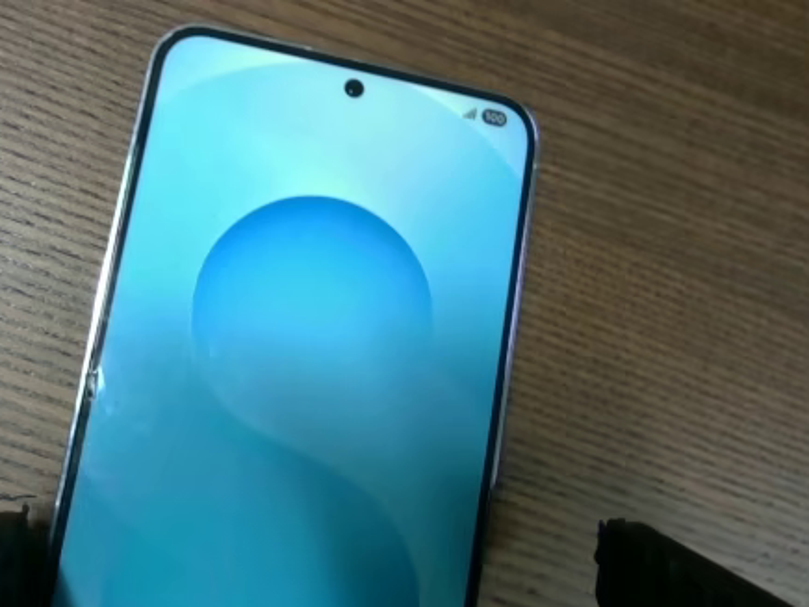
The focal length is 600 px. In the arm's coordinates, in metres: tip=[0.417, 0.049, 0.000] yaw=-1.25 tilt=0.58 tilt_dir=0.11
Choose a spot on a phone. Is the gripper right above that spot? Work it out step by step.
Phone: at (277, 481)
Where the gripper would land: (317, 539)
Gap right in the picture ≈ -0.007 m
Gap up in the picture ≈ 0.010 m
Picture right, in the arm's axes = (cos(yaw), sin(yaw)) = (cos(-1.25), sin(-1.25)) = (0.315, -0.949)
Picture up, in the arm's axes = (-sin(yaw), cos(yaw)) = (0.949, 0.315)
Move = gap right × picture right + gap up × picture up = -0.007 × (0.315, -0.949) + 0.010 × (0.949, 0.315) = (0.007, 0.010) m
New position = tip + move = (0.417, 0.049) + (0.007, 0.010) = (0.424, 0.059) m
Length of the move = √(0.007² + 0.010²) = 0.012 m
Lined up (within 0.02 m)? 0.012 < 0.02, so yes
